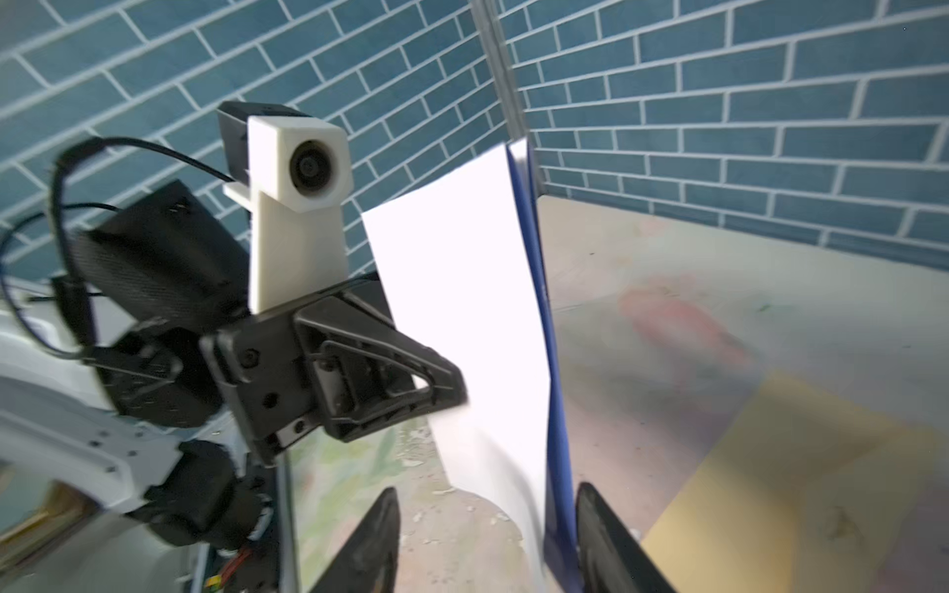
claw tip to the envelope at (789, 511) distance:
30.9cm.
